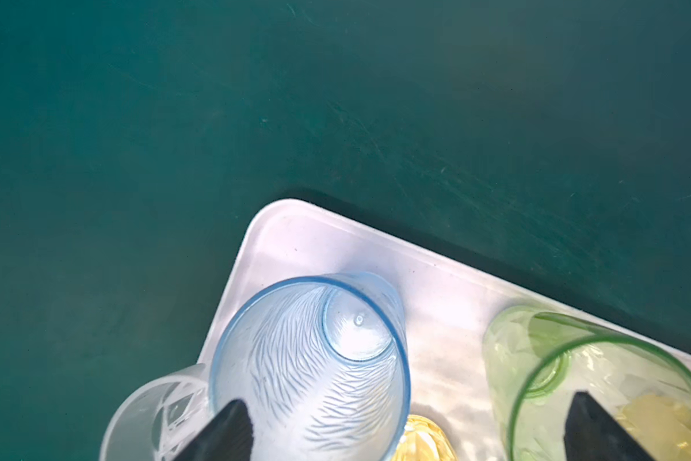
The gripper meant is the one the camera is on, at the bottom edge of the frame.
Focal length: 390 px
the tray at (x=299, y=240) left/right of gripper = left
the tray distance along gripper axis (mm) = 197
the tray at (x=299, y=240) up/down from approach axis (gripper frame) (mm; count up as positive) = -77
